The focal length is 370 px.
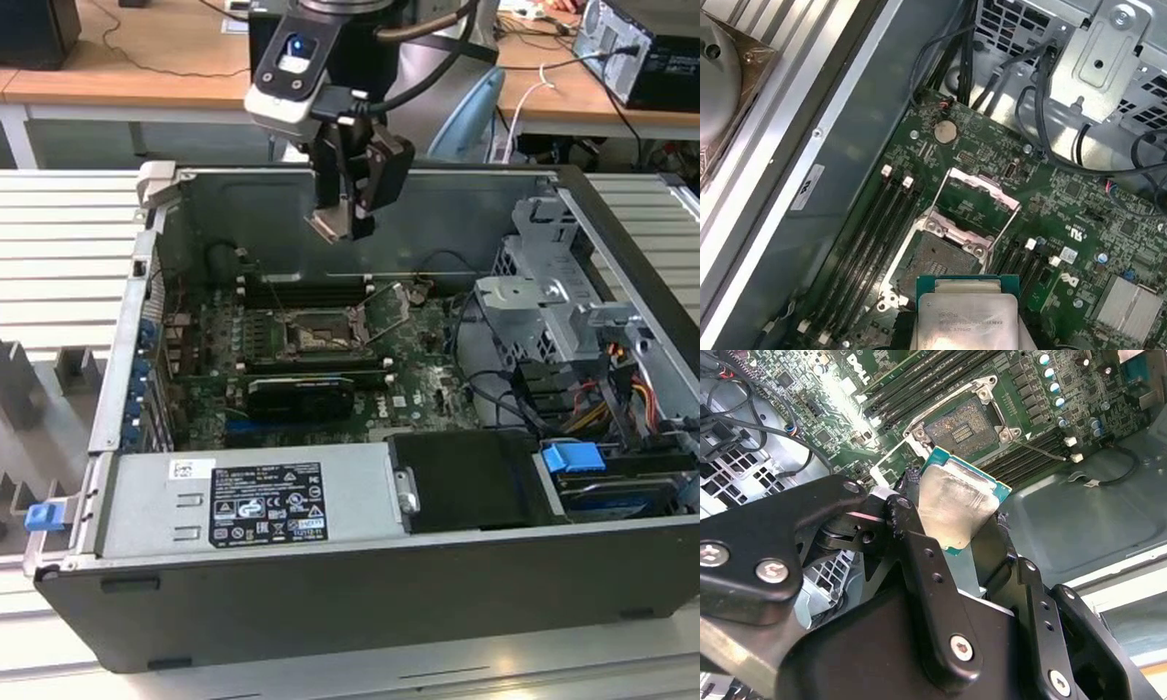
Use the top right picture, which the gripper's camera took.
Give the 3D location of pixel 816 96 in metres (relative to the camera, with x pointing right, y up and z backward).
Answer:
(-0.056, 0.037, -0.178)

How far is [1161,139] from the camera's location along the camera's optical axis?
13.01 inches

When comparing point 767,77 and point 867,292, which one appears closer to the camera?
point 867,292

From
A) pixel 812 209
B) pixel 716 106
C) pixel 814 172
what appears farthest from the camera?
pixel 716 106

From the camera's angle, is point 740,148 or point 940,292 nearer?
point 940,292

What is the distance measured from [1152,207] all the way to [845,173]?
10.32 inches

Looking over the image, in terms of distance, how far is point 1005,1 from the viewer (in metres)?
0.263

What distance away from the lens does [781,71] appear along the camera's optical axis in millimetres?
365

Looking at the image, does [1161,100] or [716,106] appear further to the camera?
[716,106]

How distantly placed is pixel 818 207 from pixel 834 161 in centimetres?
3.7

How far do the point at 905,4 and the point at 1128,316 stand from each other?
0.290 metres

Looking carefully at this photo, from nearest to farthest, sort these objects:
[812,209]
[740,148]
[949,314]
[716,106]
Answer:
1. [949,314]
2. [812,209]
3. [716,106]
4. [740,148]

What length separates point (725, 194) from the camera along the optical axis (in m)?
0.357

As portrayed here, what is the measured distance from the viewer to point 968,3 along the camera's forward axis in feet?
1.070

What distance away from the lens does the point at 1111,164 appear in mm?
328

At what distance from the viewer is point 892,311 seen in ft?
1.026

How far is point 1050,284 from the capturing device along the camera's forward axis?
27.9 cm

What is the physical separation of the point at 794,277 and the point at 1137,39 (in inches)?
11.89

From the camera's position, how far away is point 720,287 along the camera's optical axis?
0.567ft

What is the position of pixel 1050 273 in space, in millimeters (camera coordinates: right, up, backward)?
(94, -80, -286)

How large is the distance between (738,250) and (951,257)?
0.584 feet

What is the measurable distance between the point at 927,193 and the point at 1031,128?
0.113m

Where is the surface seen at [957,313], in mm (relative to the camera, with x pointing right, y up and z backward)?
(11, -59, -153)
